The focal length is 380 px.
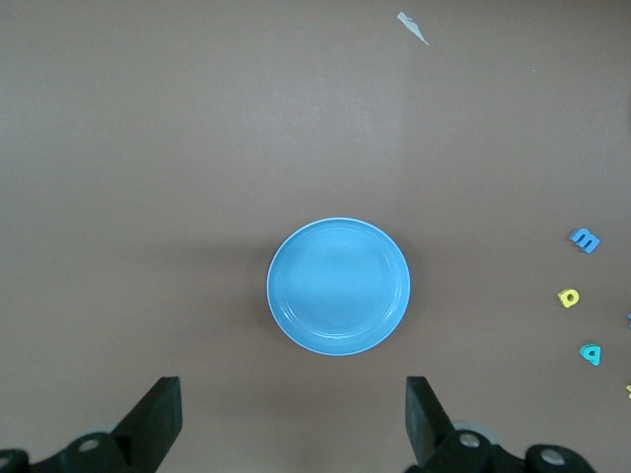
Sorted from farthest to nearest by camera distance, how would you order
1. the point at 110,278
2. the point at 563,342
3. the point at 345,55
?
1. the point at 563,342
2. the point at 110,278
3. the point at 345,55

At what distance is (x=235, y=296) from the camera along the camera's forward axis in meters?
0.55

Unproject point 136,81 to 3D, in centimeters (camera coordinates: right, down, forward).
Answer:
(-23.7, -20.8, 49.3)

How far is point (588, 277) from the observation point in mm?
557

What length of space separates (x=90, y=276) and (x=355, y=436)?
0.46m

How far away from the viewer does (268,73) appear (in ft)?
1.63

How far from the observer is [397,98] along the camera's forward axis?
1.664ft

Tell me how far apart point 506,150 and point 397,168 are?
0.15m

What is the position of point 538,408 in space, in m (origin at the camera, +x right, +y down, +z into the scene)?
(0.343, 0.262, 0.590)

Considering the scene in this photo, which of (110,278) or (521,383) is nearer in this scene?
(110,278)

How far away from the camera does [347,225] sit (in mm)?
520

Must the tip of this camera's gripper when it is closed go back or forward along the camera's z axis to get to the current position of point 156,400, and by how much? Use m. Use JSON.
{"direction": "back", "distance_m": 0.035}

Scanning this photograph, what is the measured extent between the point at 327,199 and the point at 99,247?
1.066 ft

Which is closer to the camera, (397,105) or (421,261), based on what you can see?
(397,105)

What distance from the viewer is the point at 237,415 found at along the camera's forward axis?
0.57 m

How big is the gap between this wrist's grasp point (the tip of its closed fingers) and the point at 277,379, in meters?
0.43

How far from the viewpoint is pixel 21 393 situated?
0.56 m

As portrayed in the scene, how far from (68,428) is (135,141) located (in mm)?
439

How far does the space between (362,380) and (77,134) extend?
526mm

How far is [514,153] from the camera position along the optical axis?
0.52 metres

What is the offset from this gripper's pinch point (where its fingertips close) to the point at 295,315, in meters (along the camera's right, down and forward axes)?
(-0.023, 0.044, 0.377)

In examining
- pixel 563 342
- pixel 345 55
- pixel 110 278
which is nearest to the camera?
pixel 345 55

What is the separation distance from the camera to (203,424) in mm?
576

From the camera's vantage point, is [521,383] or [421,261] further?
[521,383]

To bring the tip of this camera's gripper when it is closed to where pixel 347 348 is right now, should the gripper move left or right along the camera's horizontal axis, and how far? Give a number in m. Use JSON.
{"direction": "right", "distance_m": 0.051}

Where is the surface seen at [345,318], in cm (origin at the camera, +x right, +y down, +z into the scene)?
(3.8, 11.1, 54.6)

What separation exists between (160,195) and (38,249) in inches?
7.40
